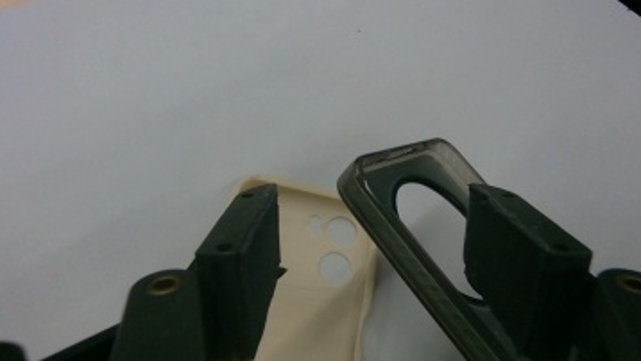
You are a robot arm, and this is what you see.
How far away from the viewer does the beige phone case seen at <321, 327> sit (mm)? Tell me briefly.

The camera is separated from the beige phone case seen at <321, 327> by 192 mm.

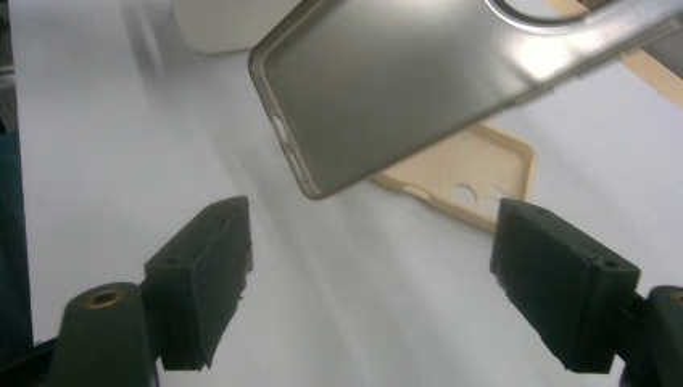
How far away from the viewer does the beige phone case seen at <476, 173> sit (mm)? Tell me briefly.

The camera is separated from the beige phone case seen at <476, 173> by 246 mm.

